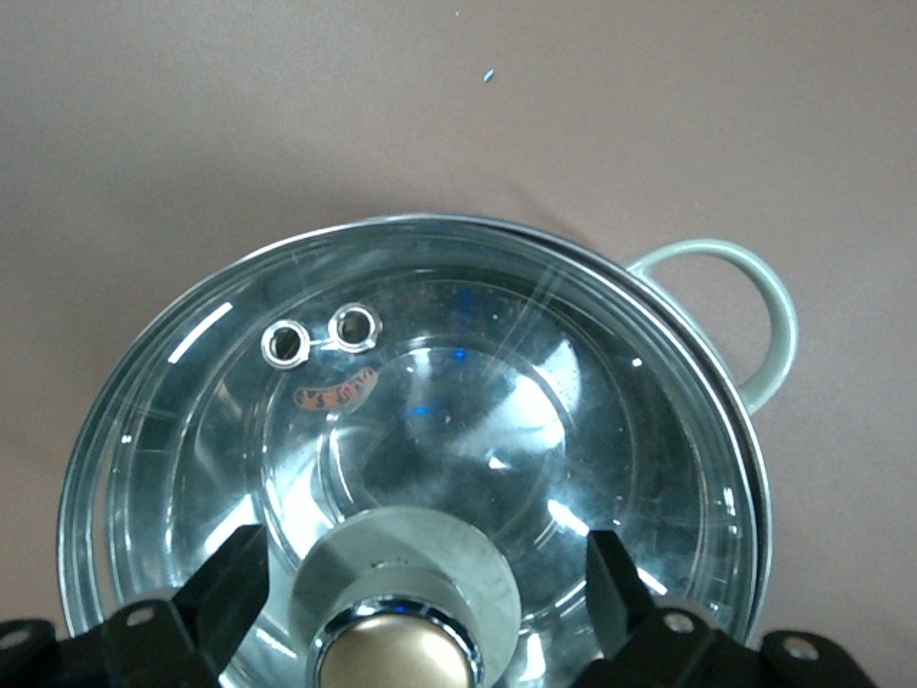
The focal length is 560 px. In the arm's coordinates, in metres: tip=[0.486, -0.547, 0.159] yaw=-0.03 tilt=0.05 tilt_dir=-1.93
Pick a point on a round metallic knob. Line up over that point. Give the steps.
Round metallic knob: pixel (393, 651)
Going straight down, the gripper lands at: (428, 560)
Offset right in the image ≈ -0.006 m
Offset up in the image ≈ -0.005 m
Image right, in the arm's axes = (cos(yaw), sin(yaw)) = (cos(-0.03), sin(-0.03)) = (1.000, -0.030)
Image up, in the arm's axes = (-sin(yaw), cos(yaw)) = (0.030, 1.000)
Move = offset right × image right + offset up × image up = -0.006 × (1.000, -0.030) + (-0.005) × (0.030, 1.000) = (-0.006, -0.005) m
Target = tip + move = (0.486, -0.547) + (-0.006, -0.005) = (0.480, -0.552) m
Distance to move = √((-0.006)² + (-0.005)²) = 0.008 m
Already lined up (within 0.02 m)? 0.008 < 0.02, so yes
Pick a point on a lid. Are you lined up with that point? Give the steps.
Lid: pixel (406, 328)
Going straight down, the gripper lands at: (428, 560)
Offset right in the image ≈ -0.014 m
Offset up in the image ≈ 0.062 m
Image right, in the arm's axes = (cos(yaw), sin(yaw)) = (cos(-0.03), sin(-0.03)) = (1.000, -0.030)
Image up, in the arm's axes = (-sin(yaw), cos(yaw)) = (0.030, 1.000)
Move = offset right × image right + offset up × image up = -0.014 × (1.000, -0.030) + 0.062 × (0.030, 1.000) = (-0.012, 0.062) m
Target = tip + move = (0.486, -0.547) + (-0.012, 0.062) = (0.474, -0.485) m
Distance to move = √((-0.012)² + 0.062²) = 0.063 m
Lined up (within 0.02 m)? 0.063 ≥ 0.02, so no
